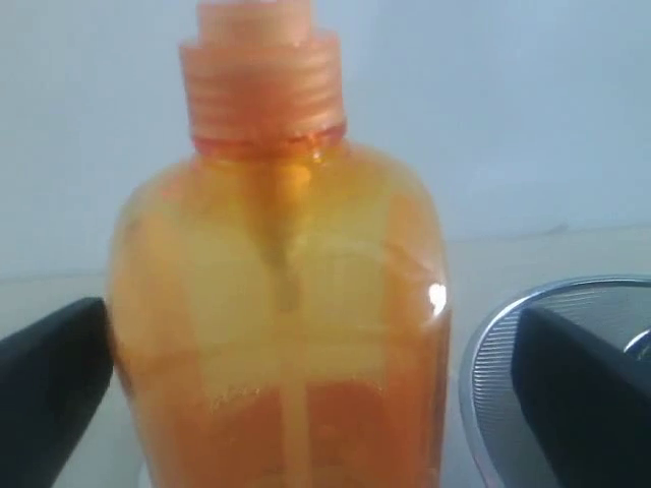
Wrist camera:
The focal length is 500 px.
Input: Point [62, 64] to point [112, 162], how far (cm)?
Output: 8.4 centimetres
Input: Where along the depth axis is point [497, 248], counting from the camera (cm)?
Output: 48.9 centimetres
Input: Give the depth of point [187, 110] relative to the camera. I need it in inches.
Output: 16.4 inches
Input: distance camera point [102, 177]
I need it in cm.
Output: 43.6 centimetres
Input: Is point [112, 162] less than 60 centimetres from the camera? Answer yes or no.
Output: yes
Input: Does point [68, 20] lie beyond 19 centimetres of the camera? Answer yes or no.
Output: yes
